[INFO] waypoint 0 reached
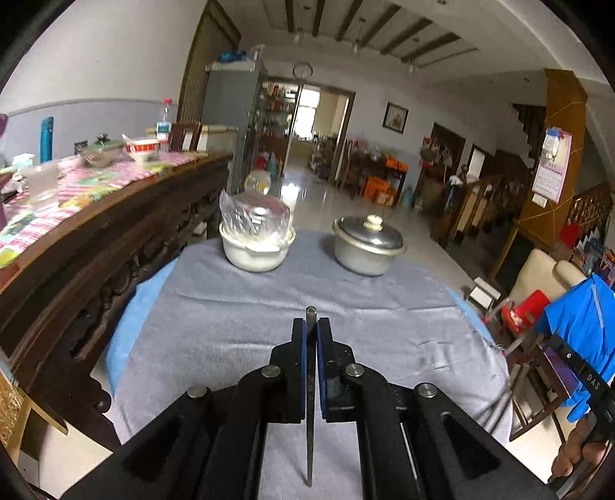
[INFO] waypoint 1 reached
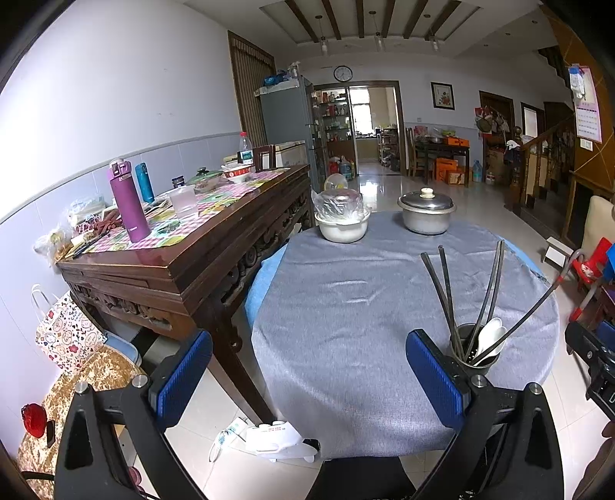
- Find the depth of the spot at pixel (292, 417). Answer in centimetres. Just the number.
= 40.7
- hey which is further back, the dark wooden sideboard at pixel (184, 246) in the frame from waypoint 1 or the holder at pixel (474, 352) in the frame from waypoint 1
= dark wooden sideboard
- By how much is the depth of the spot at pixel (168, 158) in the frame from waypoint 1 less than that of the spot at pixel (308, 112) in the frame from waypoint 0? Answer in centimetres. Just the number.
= 274.6
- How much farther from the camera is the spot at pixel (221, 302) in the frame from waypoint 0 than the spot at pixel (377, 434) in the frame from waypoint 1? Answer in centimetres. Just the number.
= 16.4
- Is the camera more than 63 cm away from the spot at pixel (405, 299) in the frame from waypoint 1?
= nope
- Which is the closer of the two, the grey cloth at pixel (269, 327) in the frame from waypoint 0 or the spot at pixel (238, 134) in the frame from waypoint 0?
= grey cloth at pixel (269, 327) in the frame from waypoint 0
